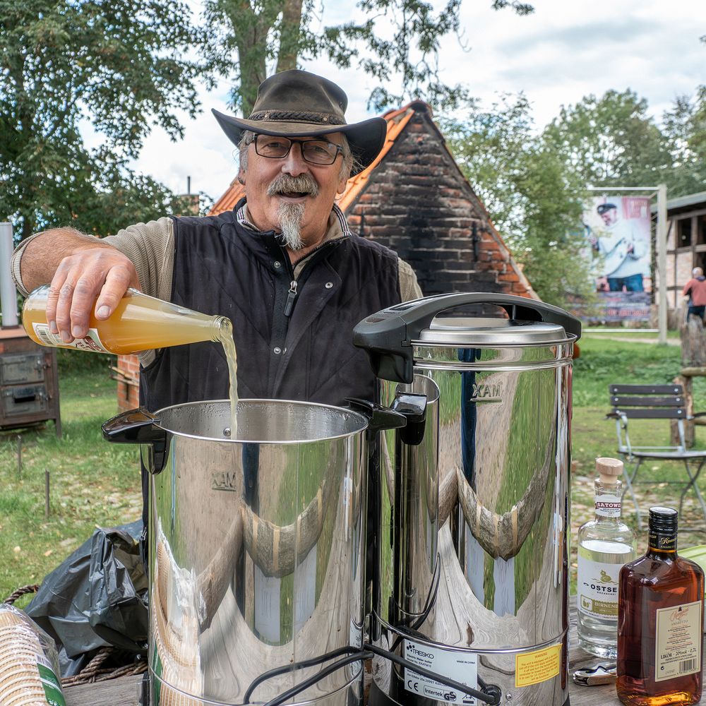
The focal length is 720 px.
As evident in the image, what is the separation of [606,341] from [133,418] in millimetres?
21109

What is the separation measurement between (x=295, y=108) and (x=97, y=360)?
42.9 feet

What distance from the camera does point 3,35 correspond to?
34.1 ft

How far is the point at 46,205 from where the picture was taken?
11.2 m

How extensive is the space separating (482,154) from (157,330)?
13.4 metres

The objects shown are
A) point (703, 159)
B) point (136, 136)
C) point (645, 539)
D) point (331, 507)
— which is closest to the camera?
point (331, 507)

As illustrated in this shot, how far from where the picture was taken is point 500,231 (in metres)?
13.6

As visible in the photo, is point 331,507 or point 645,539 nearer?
point 331,507

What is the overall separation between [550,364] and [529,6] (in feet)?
35.8

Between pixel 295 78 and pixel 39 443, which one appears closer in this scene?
pixel 295 78

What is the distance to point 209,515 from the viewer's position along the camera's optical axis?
2.45 feet

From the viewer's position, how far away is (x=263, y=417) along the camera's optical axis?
1016 millimetres

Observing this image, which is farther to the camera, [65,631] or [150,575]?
[65,631]

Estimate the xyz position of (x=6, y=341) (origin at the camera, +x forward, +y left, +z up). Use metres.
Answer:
(7.50, 3.59, 0.12)

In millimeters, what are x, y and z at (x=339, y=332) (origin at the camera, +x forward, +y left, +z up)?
(2037, 37, 59)

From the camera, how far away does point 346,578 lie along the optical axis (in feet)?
2.70

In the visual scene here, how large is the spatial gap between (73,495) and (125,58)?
760cm

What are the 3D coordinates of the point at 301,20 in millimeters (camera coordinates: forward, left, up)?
(9516, 672, 4372)

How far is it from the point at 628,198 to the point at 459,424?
21663 mm

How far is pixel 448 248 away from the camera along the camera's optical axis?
7.07 meters

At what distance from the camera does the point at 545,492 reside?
89 centimetres

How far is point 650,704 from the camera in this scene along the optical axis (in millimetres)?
1010

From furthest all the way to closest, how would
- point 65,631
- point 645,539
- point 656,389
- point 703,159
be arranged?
point 703,159 > point 656,389 > point 645,539 > point 65,631
